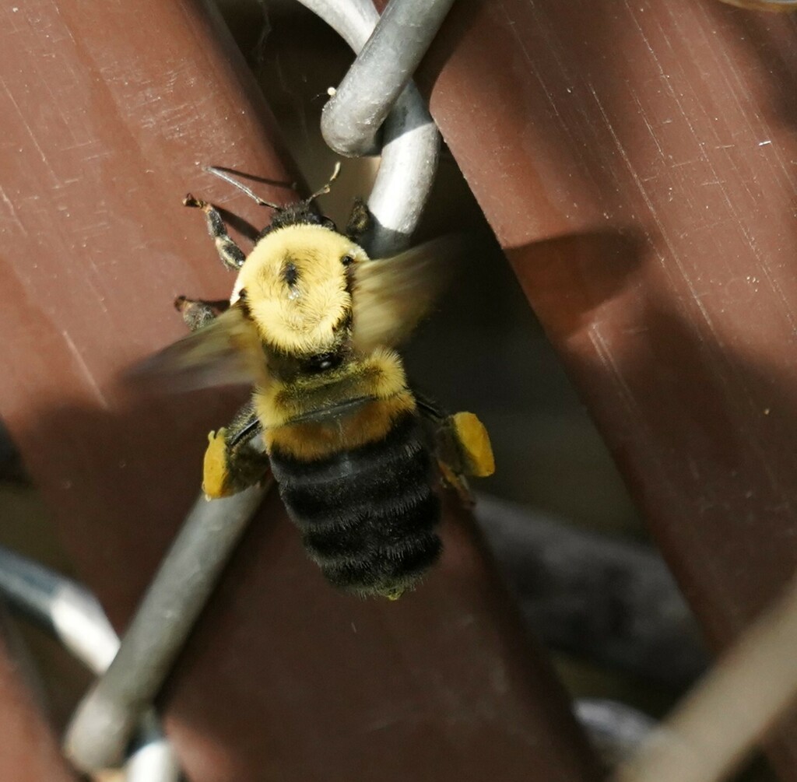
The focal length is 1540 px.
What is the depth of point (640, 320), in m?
0.075
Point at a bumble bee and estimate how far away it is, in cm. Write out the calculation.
Position in the image: (331, 391)
Edge pixels: (226, 171), (404, 589)
Apparent span = sqrt((404 - 226)^2 + (589 - 171)^2) = 454 px
Real span: about 2.3 cm
Distance from the camera = focal length * real span / apparent span = 1540 * 2.3 / 454 = 7.8 cm
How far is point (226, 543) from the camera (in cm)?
7.6
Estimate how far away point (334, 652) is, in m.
0.078
